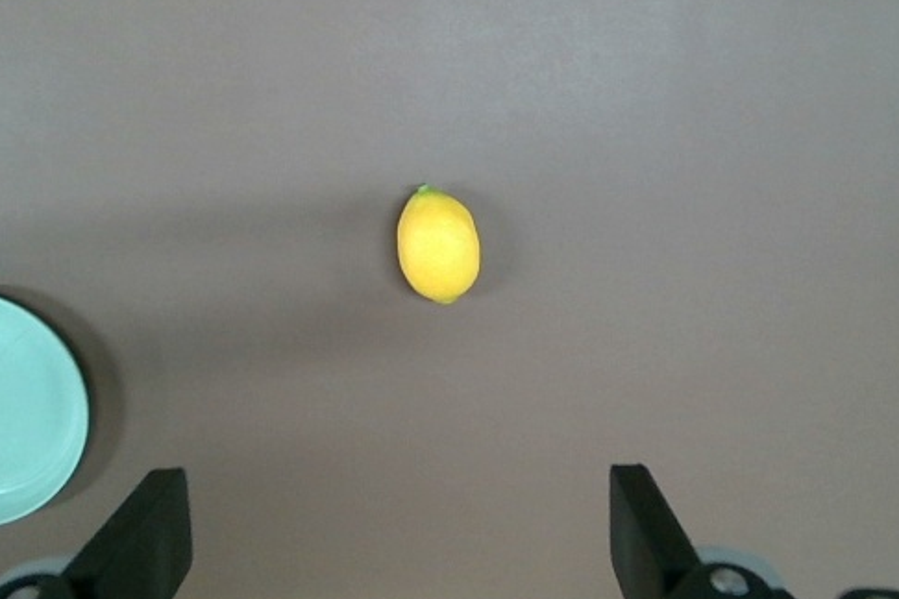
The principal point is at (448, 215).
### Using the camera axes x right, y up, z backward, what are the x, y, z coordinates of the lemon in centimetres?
-0.8, -1.2, -52.2

